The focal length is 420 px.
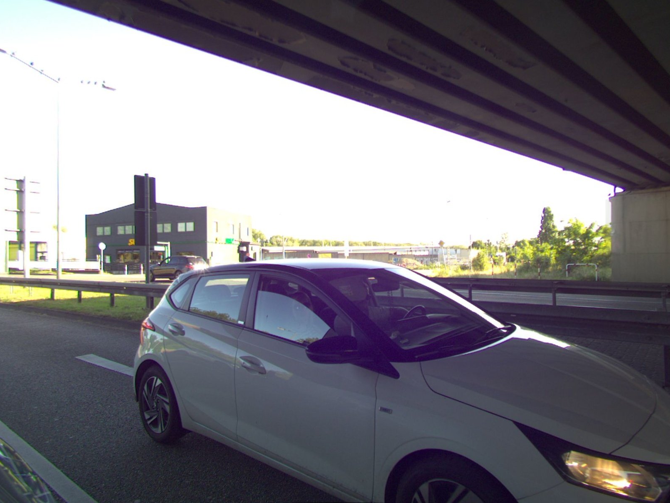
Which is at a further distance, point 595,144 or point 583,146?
point 583,146

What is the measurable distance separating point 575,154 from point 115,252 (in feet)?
169

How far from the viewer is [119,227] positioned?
2038 inches

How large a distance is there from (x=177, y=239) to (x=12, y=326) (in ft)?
135

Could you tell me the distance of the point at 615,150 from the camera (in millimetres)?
14282

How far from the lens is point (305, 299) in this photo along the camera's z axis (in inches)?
168

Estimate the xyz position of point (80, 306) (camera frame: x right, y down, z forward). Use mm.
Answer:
(-7221, 1513, 11935)

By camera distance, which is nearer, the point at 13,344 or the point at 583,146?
the point at 13,344

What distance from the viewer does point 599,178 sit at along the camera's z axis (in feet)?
62.7

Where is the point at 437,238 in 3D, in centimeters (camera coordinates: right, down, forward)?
(748, -91, 3049)

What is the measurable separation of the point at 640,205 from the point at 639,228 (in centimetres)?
109

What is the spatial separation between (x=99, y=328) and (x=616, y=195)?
23.5 metres

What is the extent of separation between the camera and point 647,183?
66.9 feet

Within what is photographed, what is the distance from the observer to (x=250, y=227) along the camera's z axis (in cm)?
5752

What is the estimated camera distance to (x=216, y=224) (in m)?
49.9

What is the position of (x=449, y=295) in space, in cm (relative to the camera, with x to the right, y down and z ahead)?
(88, 32, 317)

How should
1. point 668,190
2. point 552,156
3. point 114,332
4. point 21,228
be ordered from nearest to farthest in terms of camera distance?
1. point 114,332
2. point 552,156
3. point 668,190
4. point 21,228

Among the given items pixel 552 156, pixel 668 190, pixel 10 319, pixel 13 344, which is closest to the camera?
pixel 13 344

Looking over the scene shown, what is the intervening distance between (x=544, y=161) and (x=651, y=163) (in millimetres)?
4706

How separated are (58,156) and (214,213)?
29813 mm

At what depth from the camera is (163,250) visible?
147 ft

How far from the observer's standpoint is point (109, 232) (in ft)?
172
